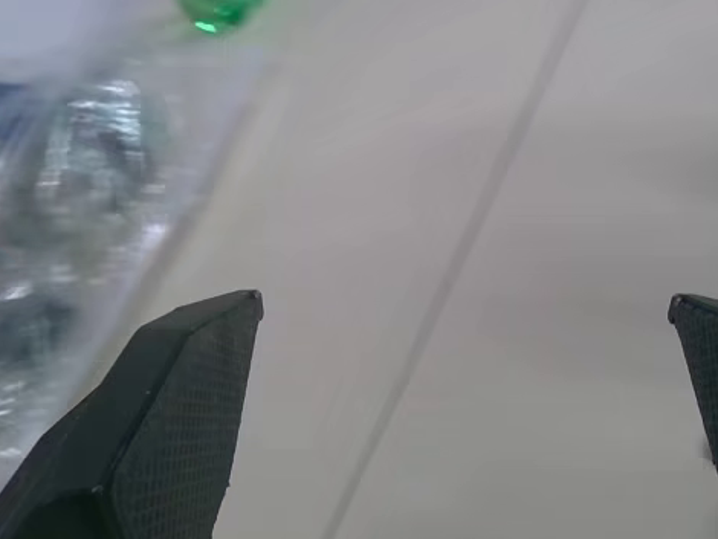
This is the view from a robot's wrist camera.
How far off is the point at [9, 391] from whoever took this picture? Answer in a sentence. I'd estimate 27.8 centimetres.
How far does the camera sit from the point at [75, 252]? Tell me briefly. 30.8 centimetres from the camera.
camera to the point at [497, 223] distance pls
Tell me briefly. Roughly 23.4 centimetres.
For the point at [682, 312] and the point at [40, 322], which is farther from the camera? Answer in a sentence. The point at [40, 322] sits farther back.
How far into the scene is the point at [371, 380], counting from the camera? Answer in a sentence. The depth is 21.9 centimetres.
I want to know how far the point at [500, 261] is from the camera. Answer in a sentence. The point at [500, 261] sits about 22.2 centimetres away.
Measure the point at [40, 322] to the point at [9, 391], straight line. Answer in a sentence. I get 3.3 centimetres.
